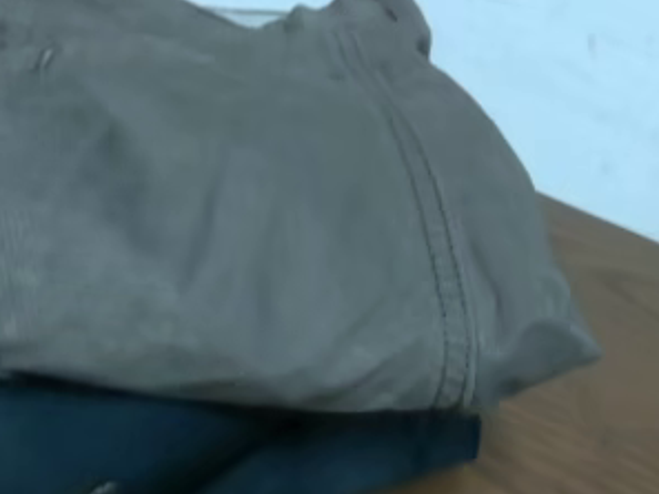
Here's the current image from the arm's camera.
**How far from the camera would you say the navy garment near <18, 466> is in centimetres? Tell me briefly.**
The camera is 17.3 centimeters from the navy garment near <18, 466>.

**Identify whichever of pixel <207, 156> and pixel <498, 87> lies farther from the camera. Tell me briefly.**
Pixel <498, 87> sits farther back.

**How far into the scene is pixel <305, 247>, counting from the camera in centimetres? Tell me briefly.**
It's 19.7 centimeters away.

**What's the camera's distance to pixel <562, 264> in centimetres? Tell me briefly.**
49.8 centimeters from the camera.

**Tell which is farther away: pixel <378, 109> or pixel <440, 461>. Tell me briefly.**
Pixel <440, 461>, by depth.

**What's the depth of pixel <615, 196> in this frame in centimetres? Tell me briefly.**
Depth: 56.6 centimeters.

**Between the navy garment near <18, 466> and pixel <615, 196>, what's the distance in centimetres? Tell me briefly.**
Best guess: 50.4 centimeters.

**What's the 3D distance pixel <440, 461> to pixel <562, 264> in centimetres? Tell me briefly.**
Straight line: 24.3 centimeters.

